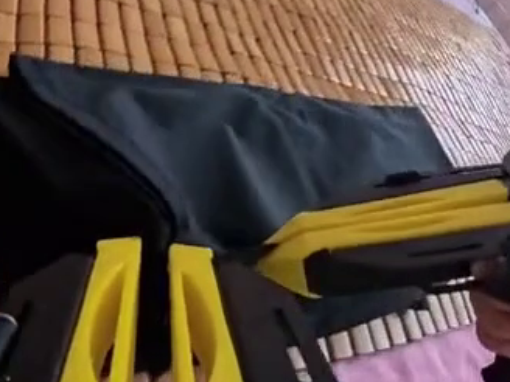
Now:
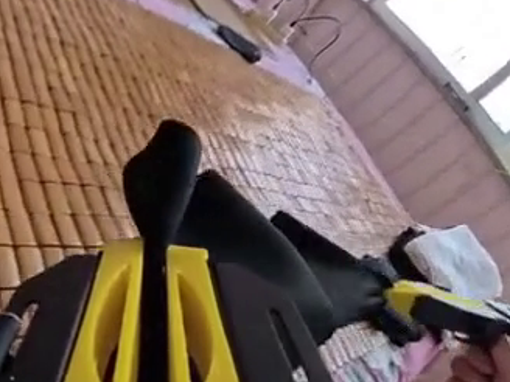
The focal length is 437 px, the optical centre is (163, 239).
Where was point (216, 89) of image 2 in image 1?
[375, 1]
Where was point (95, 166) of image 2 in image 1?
[238, 57]
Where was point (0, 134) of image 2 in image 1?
[134, 18]
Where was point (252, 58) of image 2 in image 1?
out of view
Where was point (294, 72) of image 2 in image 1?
out of view
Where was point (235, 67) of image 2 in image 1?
out of view
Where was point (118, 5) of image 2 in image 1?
out of view
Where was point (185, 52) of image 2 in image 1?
out of view
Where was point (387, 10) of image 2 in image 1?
out of view
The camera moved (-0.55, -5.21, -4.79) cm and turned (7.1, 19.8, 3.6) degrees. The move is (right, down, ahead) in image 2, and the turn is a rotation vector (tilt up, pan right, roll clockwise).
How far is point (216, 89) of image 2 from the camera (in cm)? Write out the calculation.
Match in image 1: (375, 1)
Lens distortion: too large to triangulate
Depth by eye ≈ 89.7 cm
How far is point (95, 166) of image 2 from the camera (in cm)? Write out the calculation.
Match in image 1: (238, 57)
Lens distortion: too large to triangulate
Depth by eye ≈ 51.0 cm
